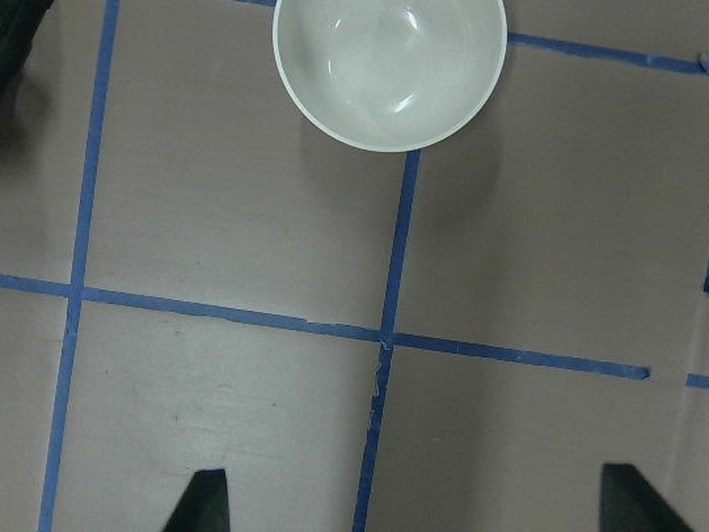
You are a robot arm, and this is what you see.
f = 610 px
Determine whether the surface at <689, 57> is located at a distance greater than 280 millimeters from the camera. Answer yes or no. Yes
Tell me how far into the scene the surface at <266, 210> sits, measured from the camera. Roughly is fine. I'd estimate 463 millimeters.
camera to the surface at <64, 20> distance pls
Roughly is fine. It's roughly 454 millimeters from the lens.
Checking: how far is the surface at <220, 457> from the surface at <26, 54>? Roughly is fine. I'd say 338 millimeters.
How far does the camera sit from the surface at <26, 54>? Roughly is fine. Roughly 455 millimeters from the viewpoint.
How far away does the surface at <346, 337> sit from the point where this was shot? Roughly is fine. Its depth is about 469 millimeters.
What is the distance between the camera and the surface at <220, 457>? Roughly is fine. Approximately 474 millimeters.
